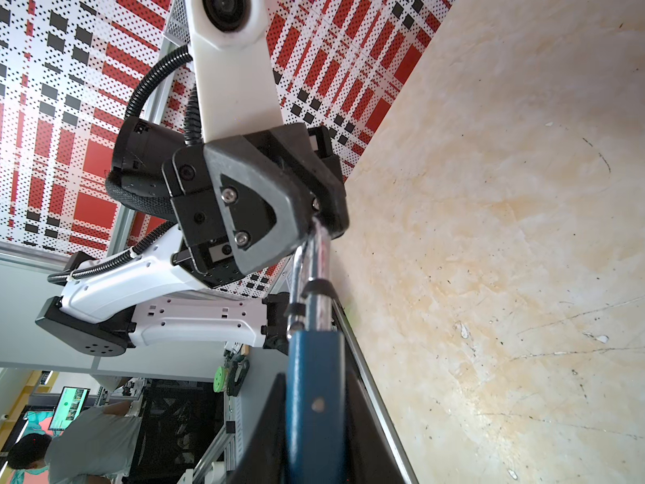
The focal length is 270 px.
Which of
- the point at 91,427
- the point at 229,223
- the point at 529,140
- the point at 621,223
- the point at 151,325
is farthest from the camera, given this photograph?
the point at 91,427

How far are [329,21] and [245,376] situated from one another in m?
0.858

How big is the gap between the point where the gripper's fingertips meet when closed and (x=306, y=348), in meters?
0.037

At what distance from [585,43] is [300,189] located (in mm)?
429

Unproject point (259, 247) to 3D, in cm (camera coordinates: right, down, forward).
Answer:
(-2.9, 0.2, 12.6)

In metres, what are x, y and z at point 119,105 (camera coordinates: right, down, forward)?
(-0.389, -0.244, 0.492)

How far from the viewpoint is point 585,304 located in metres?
0.260

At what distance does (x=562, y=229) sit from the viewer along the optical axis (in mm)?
289

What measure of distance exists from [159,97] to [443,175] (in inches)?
20.48

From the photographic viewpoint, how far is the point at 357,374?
1.489 ft

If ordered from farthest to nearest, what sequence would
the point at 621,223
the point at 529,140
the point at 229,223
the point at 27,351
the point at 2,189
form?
the point at 27,351 > the point at 2,189 > the point at 529,140 > the point at 621,223 > the point at 229,223

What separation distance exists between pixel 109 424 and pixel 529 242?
265.2 centimetres

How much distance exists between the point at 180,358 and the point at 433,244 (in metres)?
0.897

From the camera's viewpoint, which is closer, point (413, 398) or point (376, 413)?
point (413, 398)

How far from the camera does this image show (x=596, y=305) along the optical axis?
0.254 metres

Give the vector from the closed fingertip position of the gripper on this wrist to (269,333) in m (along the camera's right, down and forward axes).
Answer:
(-0.077, 0.086, 0.329)

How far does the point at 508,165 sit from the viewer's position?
0.351 m

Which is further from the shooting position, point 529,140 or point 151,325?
point 151,325

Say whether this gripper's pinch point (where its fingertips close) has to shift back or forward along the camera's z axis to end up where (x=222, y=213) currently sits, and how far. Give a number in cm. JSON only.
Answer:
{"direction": "forward", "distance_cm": 4.4}

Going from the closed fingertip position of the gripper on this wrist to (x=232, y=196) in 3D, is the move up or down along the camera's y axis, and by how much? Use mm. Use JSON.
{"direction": "up", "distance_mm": 70}

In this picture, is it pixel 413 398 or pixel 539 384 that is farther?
pixel 413 398

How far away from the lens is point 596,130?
11.37 inches

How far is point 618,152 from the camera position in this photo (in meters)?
0.270

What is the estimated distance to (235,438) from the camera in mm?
71

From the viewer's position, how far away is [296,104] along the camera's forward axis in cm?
59.1

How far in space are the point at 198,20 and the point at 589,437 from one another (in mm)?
385

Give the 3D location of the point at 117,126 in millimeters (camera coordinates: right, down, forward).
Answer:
(-406, -214, 508)
